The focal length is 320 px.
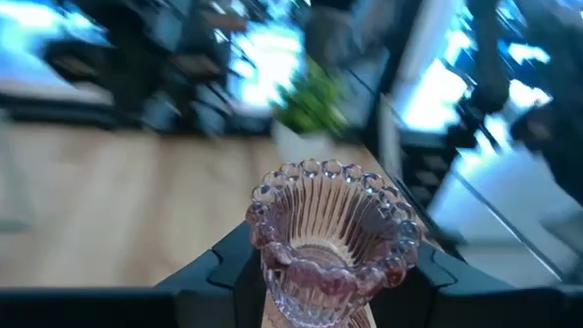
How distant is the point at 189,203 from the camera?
1.391 ft

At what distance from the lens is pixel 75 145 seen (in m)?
0.49

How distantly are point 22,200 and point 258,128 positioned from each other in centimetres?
37.6

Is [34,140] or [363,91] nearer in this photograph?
[34,140]

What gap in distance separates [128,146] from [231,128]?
0.18 meters

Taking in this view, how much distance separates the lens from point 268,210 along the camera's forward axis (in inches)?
3.08

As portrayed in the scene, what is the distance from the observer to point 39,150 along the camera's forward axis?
46.1 centimetres

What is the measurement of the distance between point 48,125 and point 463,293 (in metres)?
0.65

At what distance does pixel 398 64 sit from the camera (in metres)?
0.60

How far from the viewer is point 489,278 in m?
0.06

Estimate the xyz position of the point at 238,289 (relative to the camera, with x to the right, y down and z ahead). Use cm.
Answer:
(-1.0, 2.4, 6.1)

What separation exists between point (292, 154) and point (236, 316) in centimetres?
46.9

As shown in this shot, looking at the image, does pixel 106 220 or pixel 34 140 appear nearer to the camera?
pixel 106 220

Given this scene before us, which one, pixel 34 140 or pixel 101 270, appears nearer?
pixel 101 270

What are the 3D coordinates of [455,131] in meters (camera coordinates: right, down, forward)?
(0.367, -0.072, 0.718)

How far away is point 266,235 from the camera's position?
70mm

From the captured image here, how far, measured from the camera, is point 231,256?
2.78 inches

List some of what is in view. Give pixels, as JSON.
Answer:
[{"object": "pink glass holder", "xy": [330, 241]}]
